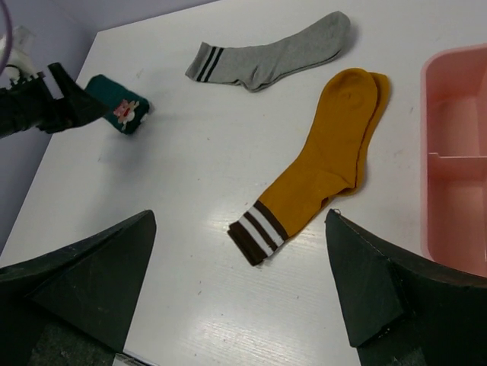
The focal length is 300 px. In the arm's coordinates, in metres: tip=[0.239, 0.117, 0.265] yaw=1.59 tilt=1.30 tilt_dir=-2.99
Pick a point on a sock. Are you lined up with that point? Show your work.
Sock: at (254, 68)
Spot straight below the gripper: (339, 271)
Offset right in the picture ≈ -0.104 m
Offset up in the picture ≈ 0.342 m
Picture right, in the arm's axes = (cos(yaw), sin(yaw)) = (cos(1.59), sin(1.59)) = (-0.019, 1.000)
Picture up, in the arm's axes = (-sin(yaw), cos(yaw)) = (-1.000, -0.019)
Move = offset right × picture right + offset up × picture up = -0.104 × (-0.019, 1.000) + 0.342 × (-1.000, -0.019) = (-0.340, -0.110) m
Goal = tip + move = (0.239, 0.117) + (-0.340, -0.110) = (-0.101, 0.007) m
Distance to move = √((-0.340)² + (-0.110)²) = 0.357 m
Lined up (within 0.02 m)? 0.357 ≥ 0.02, so no
